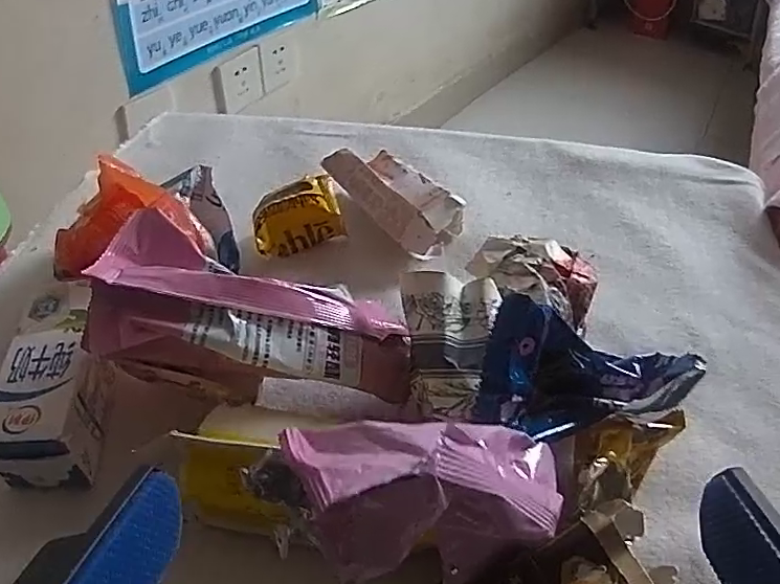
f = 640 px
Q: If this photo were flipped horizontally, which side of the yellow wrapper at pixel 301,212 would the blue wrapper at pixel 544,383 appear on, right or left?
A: left
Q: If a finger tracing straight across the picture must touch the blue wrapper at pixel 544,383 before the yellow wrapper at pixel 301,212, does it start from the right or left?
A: right
